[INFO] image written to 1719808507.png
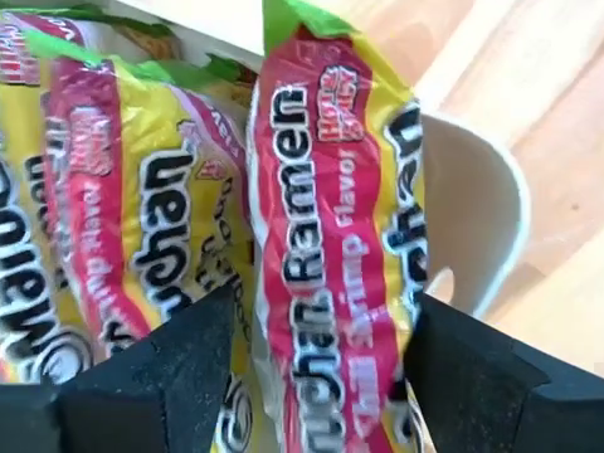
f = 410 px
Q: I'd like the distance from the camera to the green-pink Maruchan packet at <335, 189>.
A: The camera is 0.079 meters from the green-pink Maruchan packet at <335, 189>.
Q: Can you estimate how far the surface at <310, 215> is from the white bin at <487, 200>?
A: approx 0.119 meters
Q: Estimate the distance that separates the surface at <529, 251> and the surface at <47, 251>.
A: I get 0.178 meters.
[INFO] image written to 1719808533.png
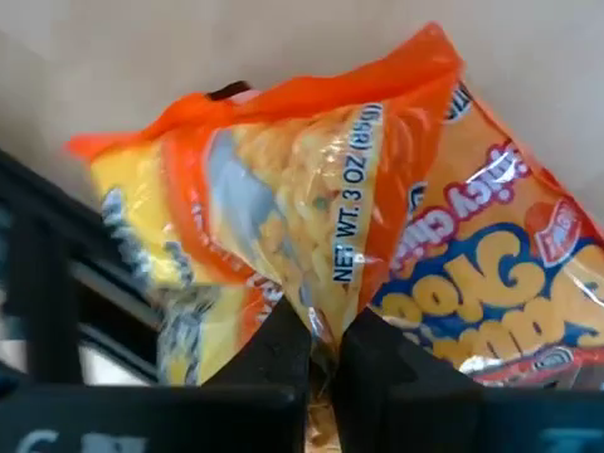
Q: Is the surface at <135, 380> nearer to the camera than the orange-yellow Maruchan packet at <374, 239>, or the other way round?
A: Going with the orange-yellow Maruchan packet at <374, 239>.
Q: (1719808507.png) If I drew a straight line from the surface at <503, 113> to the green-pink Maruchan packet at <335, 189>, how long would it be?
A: 0.114 meters or so.
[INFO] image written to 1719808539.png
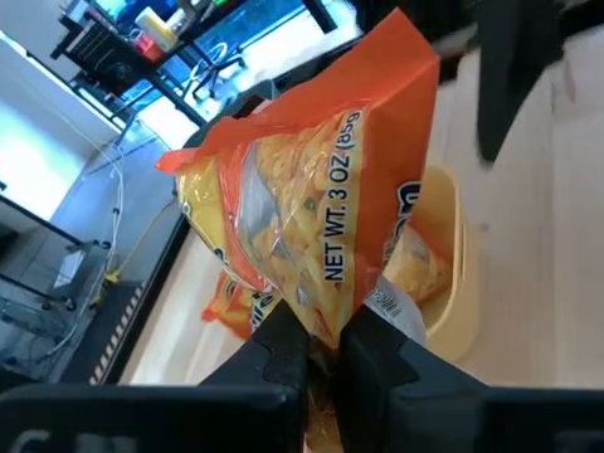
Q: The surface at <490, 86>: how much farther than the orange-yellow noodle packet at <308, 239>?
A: By about 0.128 meters.
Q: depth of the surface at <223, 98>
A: About 3.399 meters.
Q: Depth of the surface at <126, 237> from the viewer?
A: About 3.129 meters from the camera.
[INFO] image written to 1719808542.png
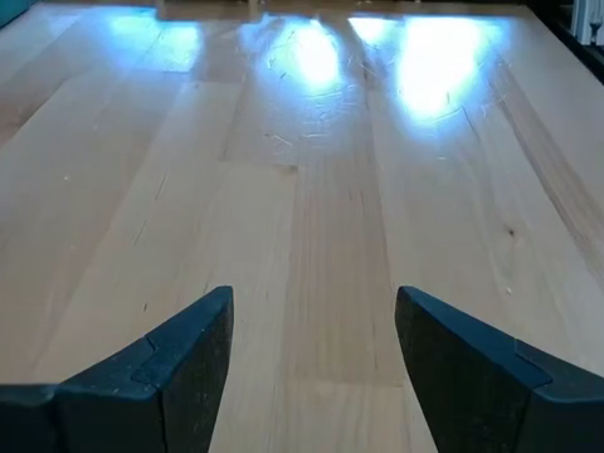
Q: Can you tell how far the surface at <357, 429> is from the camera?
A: 0.140 meters from the camera.
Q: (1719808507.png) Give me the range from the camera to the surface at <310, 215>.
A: About 0.079 meters from the camera.
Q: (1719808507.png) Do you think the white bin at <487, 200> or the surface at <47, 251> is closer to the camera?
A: Closer: the surface at <47, 251>
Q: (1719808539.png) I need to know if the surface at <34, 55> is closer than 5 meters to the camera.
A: yes
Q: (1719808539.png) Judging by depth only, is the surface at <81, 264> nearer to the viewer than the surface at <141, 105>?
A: yes
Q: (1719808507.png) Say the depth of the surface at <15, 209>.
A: 0.096 meters, roughly.
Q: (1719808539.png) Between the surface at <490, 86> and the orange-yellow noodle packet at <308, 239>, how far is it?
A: It comes to 0.174 meters.
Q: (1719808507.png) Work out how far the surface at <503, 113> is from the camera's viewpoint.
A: It's roughly 0.161 meters from the lens.
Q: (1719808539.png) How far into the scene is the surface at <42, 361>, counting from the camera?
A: It's about 2.564 meters away.
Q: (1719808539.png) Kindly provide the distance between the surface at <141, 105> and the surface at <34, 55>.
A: Estimated: 1.040 meters.
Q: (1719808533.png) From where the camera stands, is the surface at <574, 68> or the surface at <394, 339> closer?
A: It looks like the surface at <394, 339> is nearer.
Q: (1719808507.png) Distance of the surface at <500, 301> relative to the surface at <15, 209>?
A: Approximately 0.185 meters.
